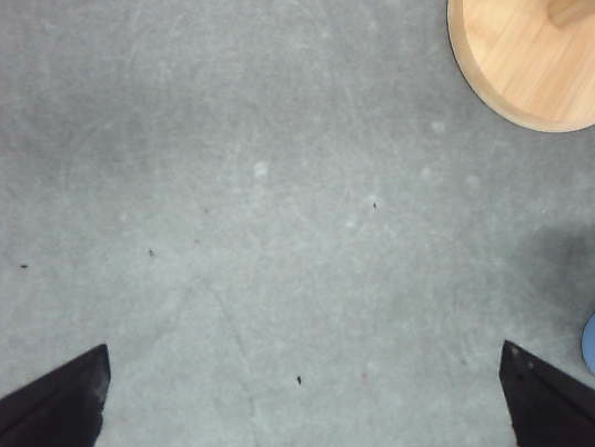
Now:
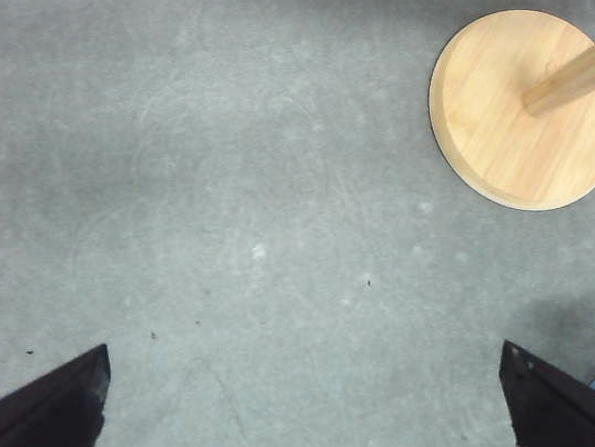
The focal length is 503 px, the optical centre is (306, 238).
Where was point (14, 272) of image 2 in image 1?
[4, 184]
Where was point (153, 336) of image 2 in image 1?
[151, 253]
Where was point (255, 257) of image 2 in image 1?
[257, 175]
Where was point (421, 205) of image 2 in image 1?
[433, 124]
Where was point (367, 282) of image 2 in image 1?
[373, 205]
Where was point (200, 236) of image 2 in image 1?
[198, 151]
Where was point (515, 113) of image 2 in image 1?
[540, 24]
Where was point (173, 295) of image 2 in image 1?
[171, 212]
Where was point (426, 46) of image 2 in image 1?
out of view
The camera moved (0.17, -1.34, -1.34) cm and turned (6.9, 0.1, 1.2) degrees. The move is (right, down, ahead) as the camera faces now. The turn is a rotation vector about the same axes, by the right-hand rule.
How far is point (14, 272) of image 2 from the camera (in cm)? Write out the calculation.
In image 1: (4, 184)
Lens distortion: small
With the camera's turn undone = (4, 184) rotated by (-6.9, -0.1, -1.2) degrees = (4, 251)
Shift in y = 251 - 272 = -21 px
Pixels from centre = 251 - 238 = 13 px
Depth = (focal length * move down - pixels from centre * move ahead) / shift = (503 * (-1.34) - 13 * (-1.34)) / (-21) = (-674.02 - (-17.42)) / (-21) = -656.6 / (-21) = 31.3 cm
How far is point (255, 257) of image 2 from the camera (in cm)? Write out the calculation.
In image 1: (257, 175)
Lens distortion: small
With the camera's turn undone = (257, 175) rotated by (-6.9, -0.1, -1.2) degrees = (256, 237)
Shift in y = 237 - 257 = -20 px
Pixels from centre = 237 - 238 = -1 px
Depth = (focal length * move down - pixels from centre * move ahead) / shift = (503 * (-1.34) - (-1) * (-1.34)) / (-20) = (-674.02 - 1.34) / (-20) = -675.36 / (-20) = 33.8 cm
